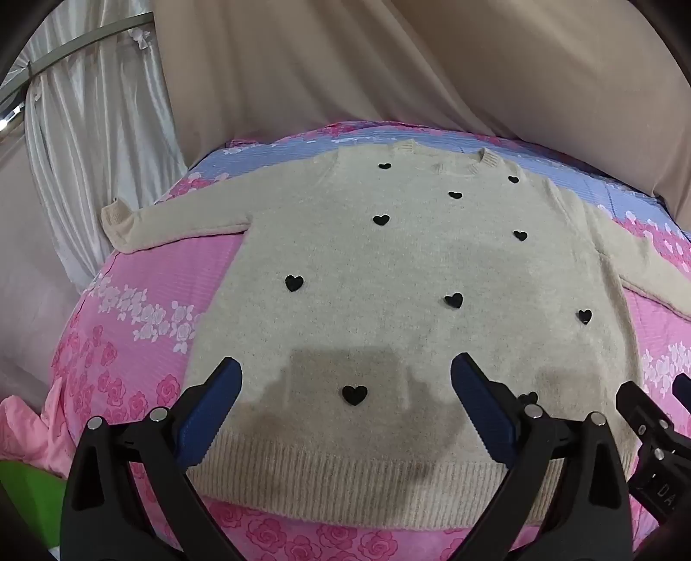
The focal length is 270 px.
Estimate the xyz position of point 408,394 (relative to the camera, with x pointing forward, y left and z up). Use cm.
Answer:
(20.0, -5.3, -9.1)

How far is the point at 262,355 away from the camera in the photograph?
0.764ft

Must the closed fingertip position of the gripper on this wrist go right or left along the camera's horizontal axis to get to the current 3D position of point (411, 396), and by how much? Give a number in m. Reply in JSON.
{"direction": "right", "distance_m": 0.056}

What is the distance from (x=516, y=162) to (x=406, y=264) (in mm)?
379

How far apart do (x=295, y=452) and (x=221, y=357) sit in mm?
114

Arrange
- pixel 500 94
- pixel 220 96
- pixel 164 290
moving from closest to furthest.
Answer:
pixel 164 290 < pixel 500 94 < pixel 220 96

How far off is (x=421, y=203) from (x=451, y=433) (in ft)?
0.940

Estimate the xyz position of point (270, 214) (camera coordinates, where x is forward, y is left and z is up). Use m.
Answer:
(0.361, 0.105, 0.098)

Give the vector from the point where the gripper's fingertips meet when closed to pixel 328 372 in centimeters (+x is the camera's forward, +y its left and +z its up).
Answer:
(8.9, 1.3, -4.2)

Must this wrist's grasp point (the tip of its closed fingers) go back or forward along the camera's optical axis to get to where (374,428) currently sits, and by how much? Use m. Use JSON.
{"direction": "forward", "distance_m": 0.057}

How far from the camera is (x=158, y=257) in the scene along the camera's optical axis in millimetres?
366

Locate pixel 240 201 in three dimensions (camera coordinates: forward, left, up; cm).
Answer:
(39.9, 16.8, 13.4)

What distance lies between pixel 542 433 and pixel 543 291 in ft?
0.827

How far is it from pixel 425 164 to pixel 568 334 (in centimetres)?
34.3

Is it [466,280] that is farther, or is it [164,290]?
[164,290]

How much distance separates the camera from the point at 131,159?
15.53 inches

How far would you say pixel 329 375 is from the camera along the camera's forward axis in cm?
21.8

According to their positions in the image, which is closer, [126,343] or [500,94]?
[126,343]

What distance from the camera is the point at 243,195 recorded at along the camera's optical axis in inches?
16.12

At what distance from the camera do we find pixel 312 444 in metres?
0.183

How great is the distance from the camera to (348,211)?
1.137ft

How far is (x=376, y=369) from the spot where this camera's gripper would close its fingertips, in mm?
98

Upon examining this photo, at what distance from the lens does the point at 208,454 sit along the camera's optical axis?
17.8 centimetres

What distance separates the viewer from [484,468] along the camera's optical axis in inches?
5.91

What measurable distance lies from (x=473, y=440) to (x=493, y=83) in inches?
24.69

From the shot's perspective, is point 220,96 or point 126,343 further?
point 220,96

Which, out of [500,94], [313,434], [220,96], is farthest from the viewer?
[220,96]
